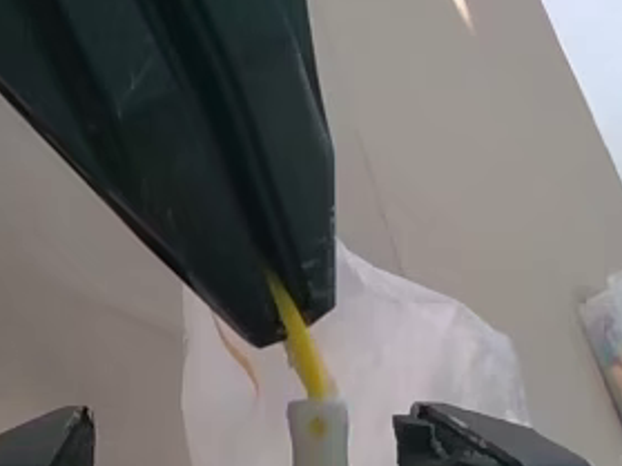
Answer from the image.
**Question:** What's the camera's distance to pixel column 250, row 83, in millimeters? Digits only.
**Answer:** 86

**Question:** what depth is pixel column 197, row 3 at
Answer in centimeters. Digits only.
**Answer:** 8.4

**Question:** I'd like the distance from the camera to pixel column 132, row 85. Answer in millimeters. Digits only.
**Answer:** 82

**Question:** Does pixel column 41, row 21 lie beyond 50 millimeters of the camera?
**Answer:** yep

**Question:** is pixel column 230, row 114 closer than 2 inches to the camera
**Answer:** nope

